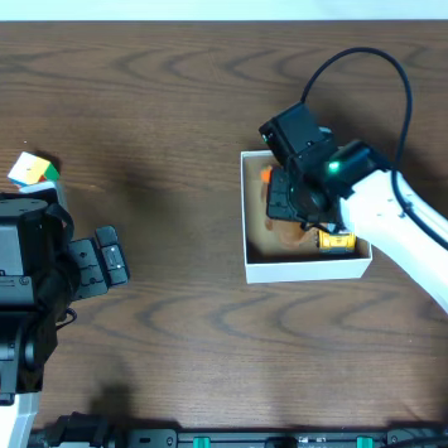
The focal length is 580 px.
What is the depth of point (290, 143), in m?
0.638
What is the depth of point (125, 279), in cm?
63.4
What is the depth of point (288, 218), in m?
0.761
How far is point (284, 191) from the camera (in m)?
0.757
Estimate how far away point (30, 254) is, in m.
0.493
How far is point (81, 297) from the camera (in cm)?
61.7
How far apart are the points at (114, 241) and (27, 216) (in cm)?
15.1
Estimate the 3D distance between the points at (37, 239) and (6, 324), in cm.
8.4
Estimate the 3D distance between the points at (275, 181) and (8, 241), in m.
0.376
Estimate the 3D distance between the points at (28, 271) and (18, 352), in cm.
8.1
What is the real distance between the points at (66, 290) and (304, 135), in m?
0.299
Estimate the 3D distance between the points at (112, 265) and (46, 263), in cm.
12.6
